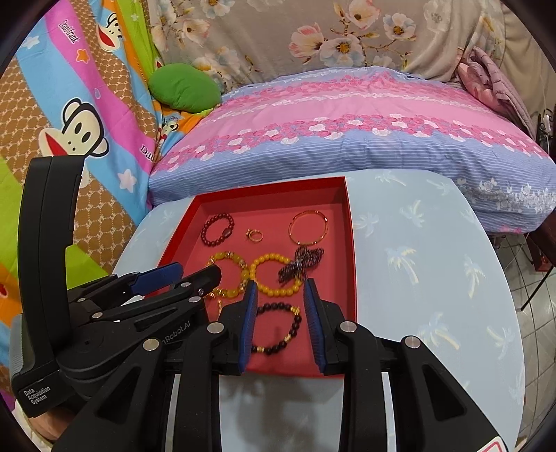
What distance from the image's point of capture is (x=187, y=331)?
0.300ft

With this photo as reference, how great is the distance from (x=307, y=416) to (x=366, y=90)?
0.852 m

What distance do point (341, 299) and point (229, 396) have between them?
0.523 ft

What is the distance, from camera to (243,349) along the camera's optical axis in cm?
7.1

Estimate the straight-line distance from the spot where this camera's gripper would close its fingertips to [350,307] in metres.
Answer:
0.104

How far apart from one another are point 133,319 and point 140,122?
0.689 metres

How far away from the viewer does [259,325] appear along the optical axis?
0.724 feet

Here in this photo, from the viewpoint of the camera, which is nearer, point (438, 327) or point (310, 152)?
point (438, 327)

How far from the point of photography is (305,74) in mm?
845

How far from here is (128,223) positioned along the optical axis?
1.359 ft

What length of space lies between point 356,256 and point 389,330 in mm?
99

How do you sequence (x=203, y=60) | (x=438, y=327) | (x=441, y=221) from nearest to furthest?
1. (x=438, y=327)
2. (x=441, y=221)
3. (x=203, y=60)

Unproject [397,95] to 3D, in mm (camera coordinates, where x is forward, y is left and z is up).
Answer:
(529, -397, 463)

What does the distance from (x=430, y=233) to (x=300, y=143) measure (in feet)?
0.942

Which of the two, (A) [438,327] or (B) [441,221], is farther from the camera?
(B) [441,221]

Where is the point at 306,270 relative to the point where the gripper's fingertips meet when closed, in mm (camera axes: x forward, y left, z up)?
(121, -31, -6)

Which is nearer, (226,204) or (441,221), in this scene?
(441,221)

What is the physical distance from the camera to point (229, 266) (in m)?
0.286

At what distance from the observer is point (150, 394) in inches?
1.65

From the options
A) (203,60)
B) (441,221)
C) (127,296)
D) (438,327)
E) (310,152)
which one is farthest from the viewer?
(203,60)

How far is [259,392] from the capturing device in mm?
172

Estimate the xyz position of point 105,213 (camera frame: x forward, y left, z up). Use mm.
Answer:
(355, 377, 45)

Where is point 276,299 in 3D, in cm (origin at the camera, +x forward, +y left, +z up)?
(23.7, 0.3, -7.5)

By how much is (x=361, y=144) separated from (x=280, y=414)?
1.396ft

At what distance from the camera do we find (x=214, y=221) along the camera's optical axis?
357 mm

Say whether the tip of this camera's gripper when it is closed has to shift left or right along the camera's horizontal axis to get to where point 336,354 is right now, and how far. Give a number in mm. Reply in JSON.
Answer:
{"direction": "right", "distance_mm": 20}

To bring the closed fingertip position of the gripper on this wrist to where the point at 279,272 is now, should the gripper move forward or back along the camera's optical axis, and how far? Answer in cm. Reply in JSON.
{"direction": "forward", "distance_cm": 11.8}
